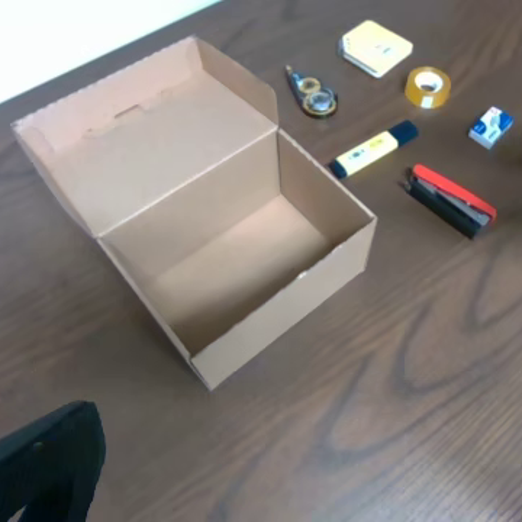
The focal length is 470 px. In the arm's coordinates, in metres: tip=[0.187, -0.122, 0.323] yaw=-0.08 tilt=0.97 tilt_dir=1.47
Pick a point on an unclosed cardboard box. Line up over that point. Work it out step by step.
Unclosed cardboard box: at (229, 226)
Spot straight below the gripper: (300, 499)
Error right in the picture: about -0.081 m
Error up in the picture: about 0.260 m
Picture right, in the arm's axes = (cos(yaw), sin(yaw)) = (cos(-0.08), sin(-0.08)) = (0.997, -0.080)
Picture up, in the arm's axes = (-sin(yaw), cos(yaw)) = (0.080, 0.997)
Move = error right * picture right + error up * picture up = -0.081 * (0.997, -0.080) + 0.260 * (0.080, 0.997) = (-0.060, 0.266) m
New position = tip + move = (0.187, -0.122) + (-0.060, 0.266) = (0.127, 0.144) m
Length of the move = sqrt((-0.060)^2 + 0.266^2) = 0.273 m
Already lined up (within 0.02 m)? 0.273 >= 0.02, so no
